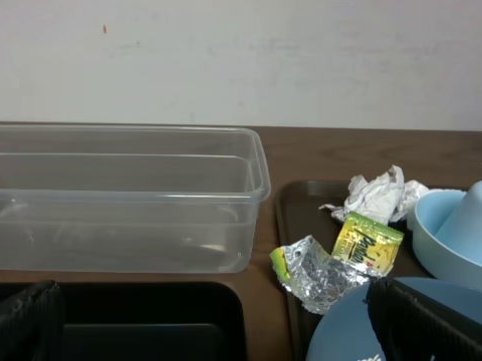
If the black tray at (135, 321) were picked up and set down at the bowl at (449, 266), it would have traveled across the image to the right.
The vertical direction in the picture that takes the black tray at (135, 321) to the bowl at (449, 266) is up.
